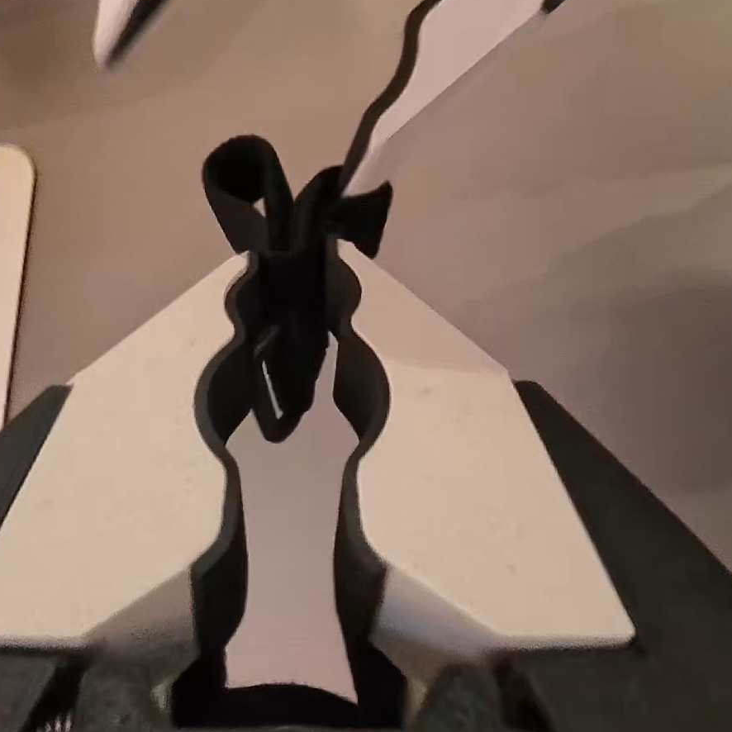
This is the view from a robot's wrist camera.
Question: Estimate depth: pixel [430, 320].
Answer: 110 millimetres

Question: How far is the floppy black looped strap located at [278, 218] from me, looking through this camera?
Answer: 148 millimetres

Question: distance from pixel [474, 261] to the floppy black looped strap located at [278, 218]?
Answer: 208 millimetres

